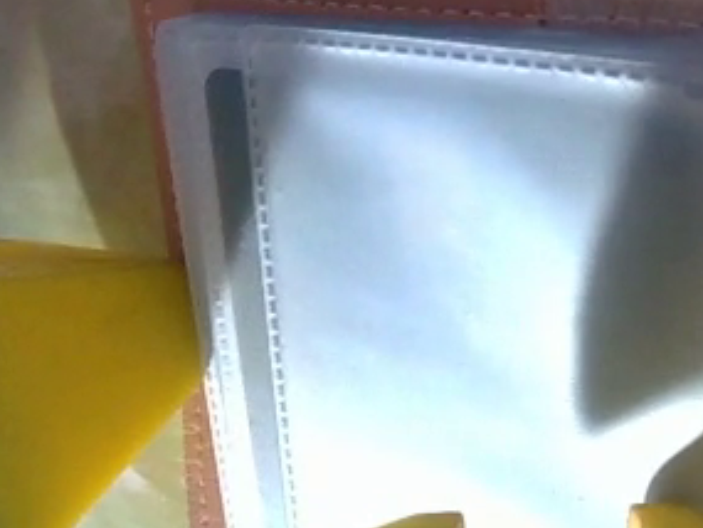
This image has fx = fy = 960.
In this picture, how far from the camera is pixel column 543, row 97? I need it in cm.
around 8.8 cm
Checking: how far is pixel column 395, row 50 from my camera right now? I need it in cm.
around 9.7 cm
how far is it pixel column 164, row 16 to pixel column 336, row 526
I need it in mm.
around 71 mm
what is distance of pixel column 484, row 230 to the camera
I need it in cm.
around 9.9 cm
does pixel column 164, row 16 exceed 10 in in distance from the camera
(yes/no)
no
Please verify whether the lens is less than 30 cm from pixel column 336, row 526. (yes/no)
yes
